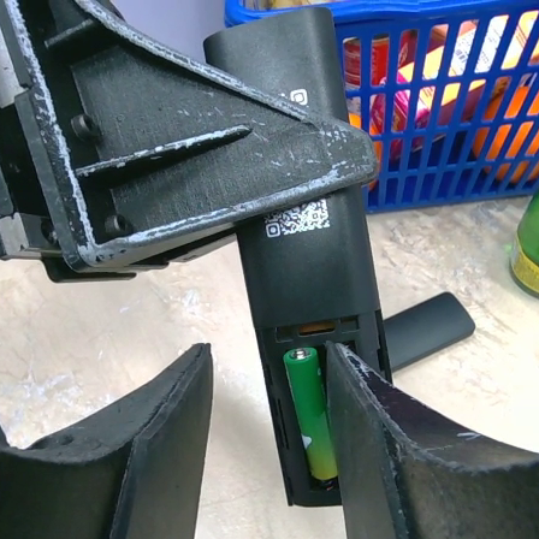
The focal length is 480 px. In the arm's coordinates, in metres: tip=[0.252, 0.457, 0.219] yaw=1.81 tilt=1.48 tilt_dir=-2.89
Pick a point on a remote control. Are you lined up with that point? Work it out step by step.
Remote control: at (306, 241)
Where the gripper would land if it went straight down: (268, 352)
Error right in the picture: about 0.014 m
Error up in the picture: about 0.020 m
Picture right, in the arm's axes = (cos(yaw), sin(yaw)) = (cos(1.81), sin(1.81)) = (-0.237, 0.972)
Picture up, in the arm's axes = (-sin(yaw), cos(yaw)) = (-0.972, -0.237)
Move = error right * picture right + error up * picture up = 0.014 * (-0.237, 0.972) + 0.020 * (-0.972, -0.237) = (-0.023, 0.009) m
Goal = tip + move = (0.252, 0.457) + (-0.023, 0.009) = (0.229, 0.466) m
Distance to move = sqrt((-0.023)^2 + 0.009^2) = 0.025 m
Lined up (within 0.02 m)? 0.025 >= 0.02, so no
